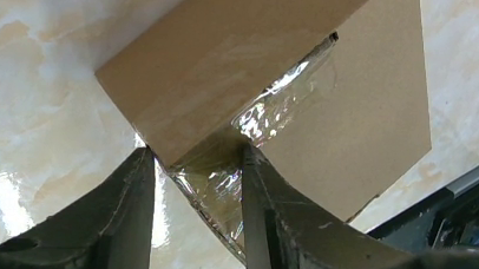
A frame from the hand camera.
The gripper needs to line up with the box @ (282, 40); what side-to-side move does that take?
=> right by 0.027 m
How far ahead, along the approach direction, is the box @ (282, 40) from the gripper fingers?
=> ~0.026 m
